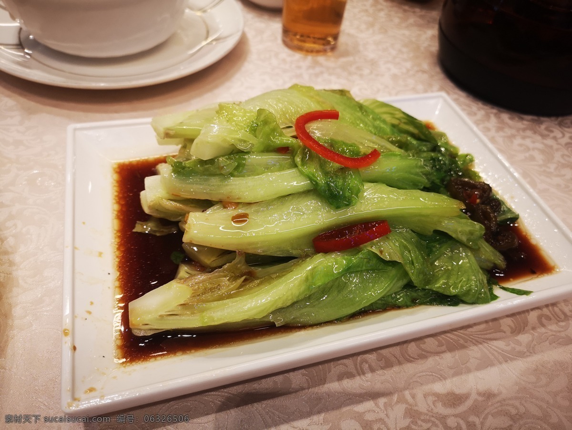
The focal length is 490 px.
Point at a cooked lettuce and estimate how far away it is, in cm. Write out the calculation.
Position in the image: (300, 202)
Opposite edges: (140, 225), (515, 214)
Span in pixels = sqrt((515 - 140)^2 + (225 - 214)^2) = 375 px
True span: about 19.5 cm
Distance = focal length * true span / span in pixels = 490 * 19.5 / 375 = 25.5 cm
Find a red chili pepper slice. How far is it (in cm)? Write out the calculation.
Position in the image: (325, 149)
Opposite edges: (296, 118), (366, 166)
Span in pixels = sqrt((366 - 296)^2 + (166 - 118)^2) = 85 px
True span: about 4.4 cm
Distance = focal length * true span / span in pixels = 490 * 4.4 / 85 = 25.4 cm
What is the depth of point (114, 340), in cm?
23.2
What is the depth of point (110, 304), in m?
0.244
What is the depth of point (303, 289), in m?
0.236
